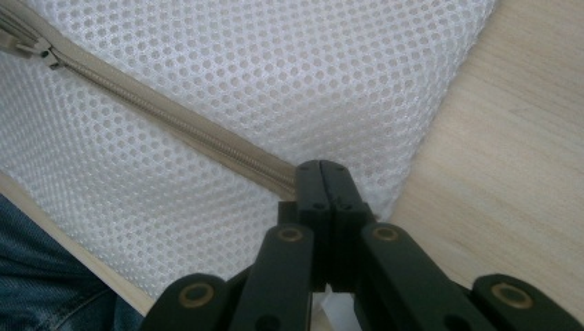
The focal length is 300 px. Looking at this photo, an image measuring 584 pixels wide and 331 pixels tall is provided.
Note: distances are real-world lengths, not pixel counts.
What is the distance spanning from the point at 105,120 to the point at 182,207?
4.7cm

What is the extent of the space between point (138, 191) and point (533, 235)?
0.144m

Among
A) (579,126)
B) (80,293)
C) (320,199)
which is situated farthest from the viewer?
(80,293)

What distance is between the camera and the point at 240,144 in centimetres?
11.4

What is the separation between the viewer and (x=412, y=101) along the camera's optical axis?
10.4cm

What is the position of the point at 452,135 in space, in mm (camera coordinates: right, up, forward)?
(57, 10, 106)

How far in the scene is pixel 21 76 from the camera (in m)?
0.127

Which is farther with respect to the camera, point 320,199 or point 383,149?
point 383,149

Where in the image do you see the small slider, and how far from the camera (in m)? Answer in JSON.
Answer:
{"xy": [43, 48], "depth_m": 0.117}

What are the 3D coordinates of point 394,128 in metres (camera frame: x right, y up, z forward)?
(0.036, 0.013, 0.105)

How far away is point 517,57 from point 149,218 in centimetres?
14.8

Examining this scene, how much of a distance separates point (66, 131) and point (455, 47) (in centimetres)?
15.2

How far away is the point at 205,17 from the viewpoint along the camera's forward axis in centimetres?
12.1

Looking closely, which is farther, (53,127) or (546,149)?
(53,127)

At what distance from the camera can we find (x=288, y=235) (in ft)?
0.217

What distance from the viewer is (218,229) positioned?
11.6 centimetres

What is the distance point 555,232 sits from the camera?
0.098 meters

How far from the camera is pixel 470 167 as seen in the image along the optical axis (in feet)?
0.342
